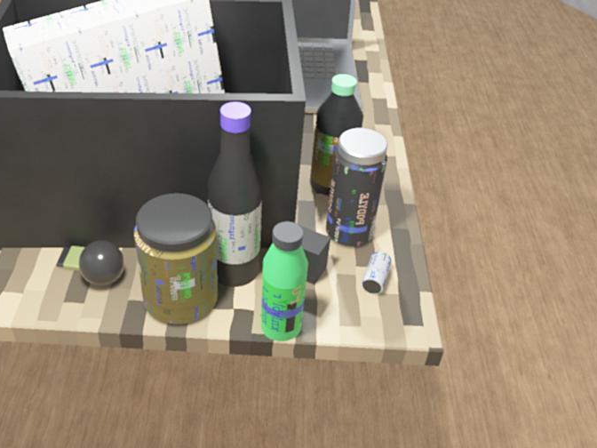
Give me the depth of the ball at pixel (101, 262). 76.3 centimetres
Guess how far the box at pixel (120, 48) is from the lens. 77.1 centimetres
Nearer to camera: the bottle at pixel (330, 129), or the surface at (11, 106)? the surface at (11, 106)
closest to cam between the jar at pixel (177, 258) and the surface at (390, 116)? the jar at pixel (177, 258)
